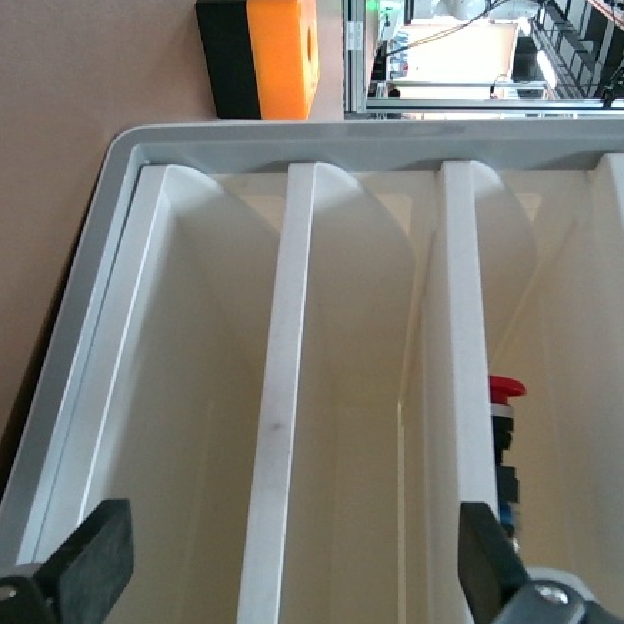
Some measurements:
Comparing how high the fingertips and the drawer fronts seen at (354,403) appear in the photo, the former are lower.
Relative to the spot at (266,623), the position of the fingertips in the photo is higher.
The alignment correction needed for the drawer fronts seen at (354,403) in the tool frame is 3.2 centimeters to the right and 3.8 centimeters down.
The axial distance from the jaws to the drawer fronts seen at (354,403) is 32.9 centimeters.
